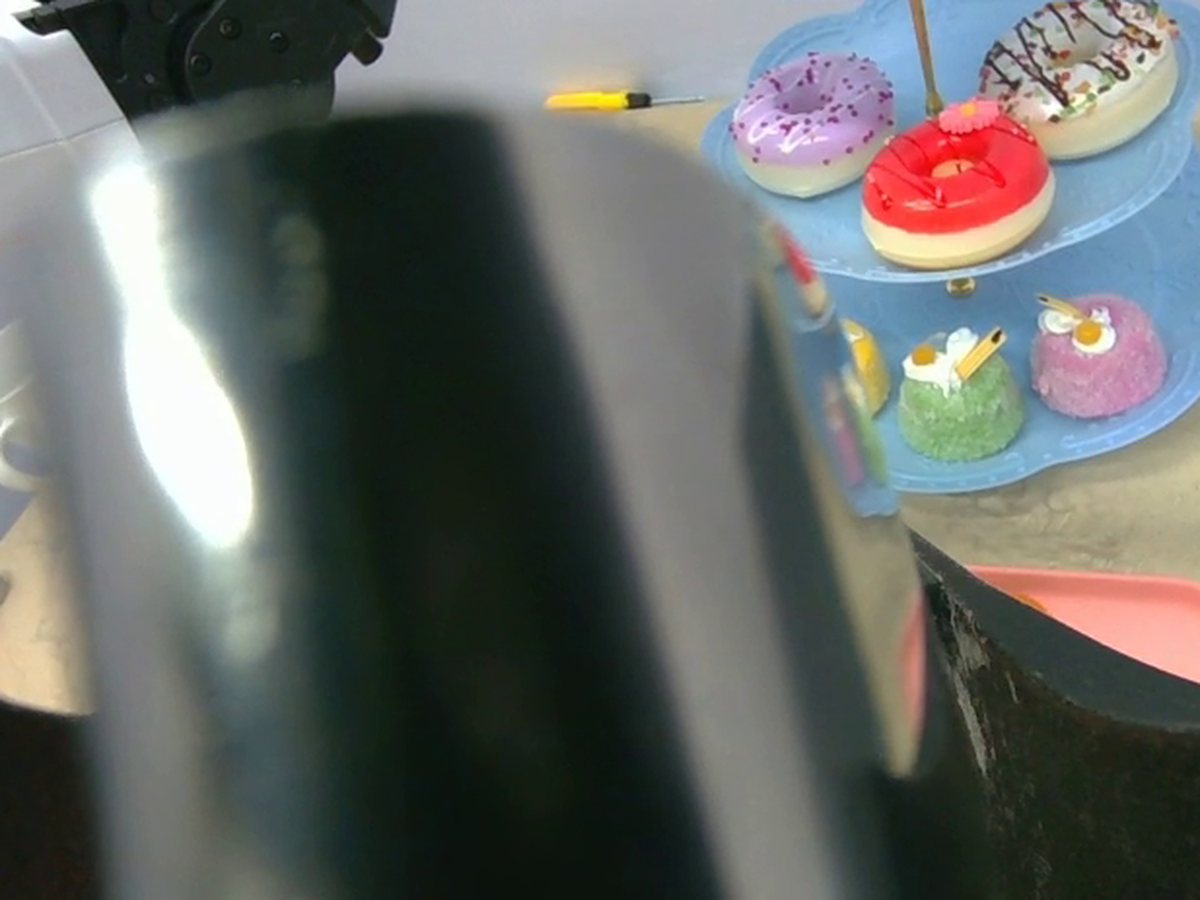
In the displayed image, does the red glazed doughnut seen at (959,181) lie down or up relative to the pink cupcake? Up
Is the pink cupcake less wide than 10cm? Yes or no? Yes
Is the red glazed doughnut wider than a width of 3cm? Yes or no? Yes
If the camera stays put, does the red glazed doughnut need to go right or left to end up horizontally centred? Left
